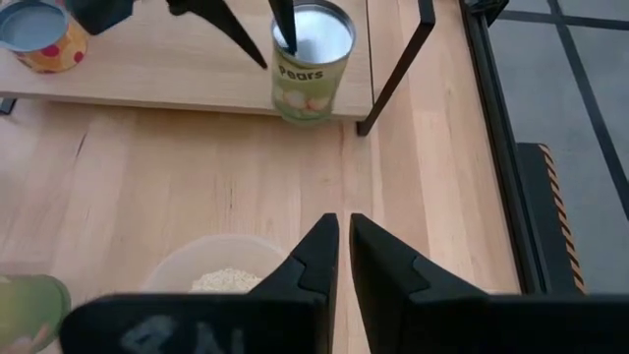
the depth at the spot at <611, 159>?
1. 1563 mm
2. 1012 mm
3. 655 mm
1
How far is the spot at <412, 243> from me, looking through this camera?
1. 349 mm
2. 173 mm
3. 246 mm
4. 122 mm
1
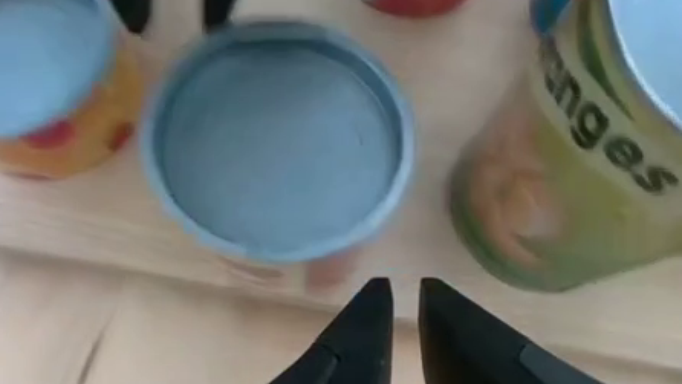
the depth at the spot at <326, 48>?
1. 40 mm
2. 73 mm
3. 243 mm
4. 134 mm
4
How far is the spot at <629, 22> from me, looking through this camera?
1. 44 mm
2. 88 mm
2
